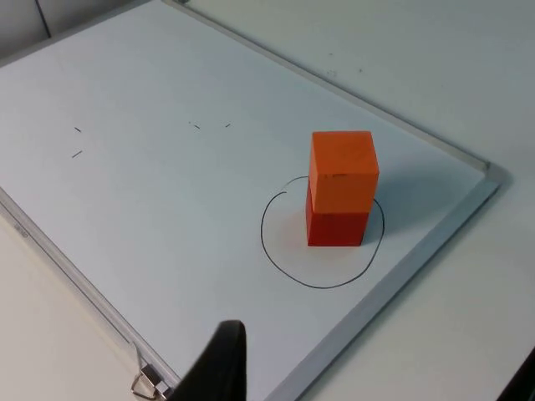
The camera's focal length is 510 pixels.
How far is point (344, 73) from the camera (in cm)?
67.9
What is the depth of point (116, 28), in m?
0.751
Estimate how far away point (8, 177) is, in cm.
55.4
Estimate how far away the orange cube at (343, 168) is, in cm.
43.5
